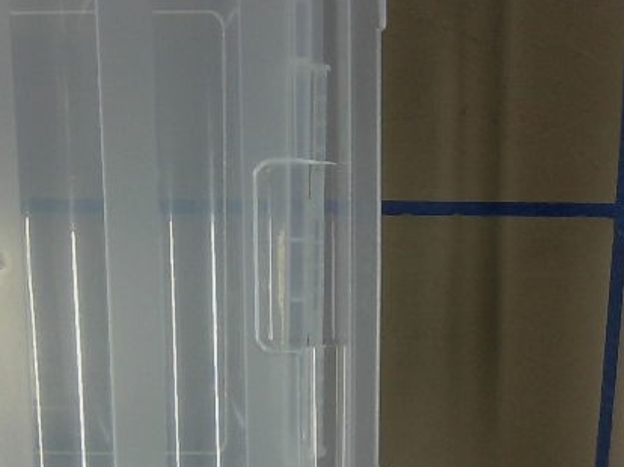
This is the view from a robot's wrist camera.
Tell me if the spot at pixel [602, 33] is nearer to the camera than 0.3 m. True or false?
False
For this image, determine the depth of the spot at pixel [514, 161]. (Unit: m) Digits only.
0.499
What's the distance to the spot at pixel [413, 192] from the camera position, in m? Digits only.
0.495
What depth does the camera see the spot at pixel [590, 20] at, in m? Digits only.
0.497
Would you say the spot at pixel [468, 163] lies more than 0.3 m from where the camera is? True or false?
True
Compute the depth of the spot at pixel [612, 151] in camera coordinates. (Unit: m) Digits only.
0.505
